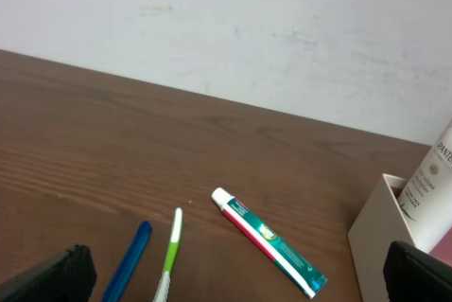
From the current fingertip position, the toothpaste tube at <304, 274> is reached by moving 68 mm right, 158 mm down and 136 mm forward.
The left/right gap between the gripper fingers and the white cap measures 13 mm left.
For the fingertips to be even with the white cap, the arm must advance 214 mm.
